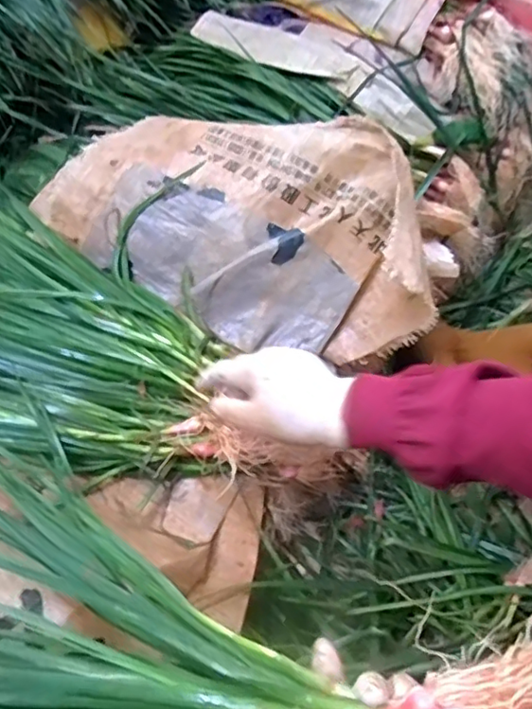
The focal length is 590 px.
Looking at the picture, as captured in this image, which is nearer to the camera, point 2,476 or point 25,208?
point 2,476

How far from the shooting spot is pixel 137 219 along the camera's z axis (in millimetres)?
671

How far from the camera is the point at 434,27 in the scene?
900mm

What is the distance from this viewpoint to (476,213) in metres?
0.85

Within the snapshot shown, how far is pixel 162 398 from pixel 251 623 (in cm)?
26.0

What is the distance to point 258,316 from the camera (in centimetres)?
66.6

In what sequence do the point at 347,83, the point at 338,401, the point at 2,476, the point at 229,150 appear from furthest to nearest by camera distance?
the point at 347,83 → the point at 229,150 → the point at 2,476 → the point at 338,401

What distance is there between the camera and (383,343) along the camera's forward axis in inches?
25.83

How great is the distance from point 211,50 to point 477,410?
77.7 centimetres

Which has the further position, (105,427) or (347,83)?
(347,83)

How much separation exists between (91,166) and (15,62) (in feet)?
0.65

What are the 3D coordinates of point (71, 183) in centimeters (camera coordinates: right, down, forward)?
(-22.4, -19.8, 67.9)

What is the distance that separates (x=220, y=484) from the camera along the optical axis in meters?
0.62

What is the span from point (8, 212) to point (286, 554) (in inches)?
20.83

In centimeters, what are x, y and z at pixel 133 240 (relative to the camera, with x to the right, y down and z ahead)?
(-15.3, -13.0, 67.5)

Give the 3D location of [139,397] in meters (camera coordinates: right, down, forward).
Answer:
(-0.131, 0.044, 0.613)

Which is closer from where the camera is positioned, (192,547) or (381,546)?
(192,547)

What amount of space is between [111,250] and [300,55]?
46.6 cm

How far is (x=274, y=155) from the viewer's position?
66.1 centimetres

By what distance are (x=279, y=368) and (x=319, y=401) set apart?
49 mm

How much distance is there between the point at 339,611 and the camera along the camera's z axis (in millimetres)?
615

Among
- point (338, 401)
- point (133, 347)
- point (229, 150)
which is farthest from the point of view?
point (229, 150)

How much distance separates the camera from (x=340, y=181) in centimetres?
65.9
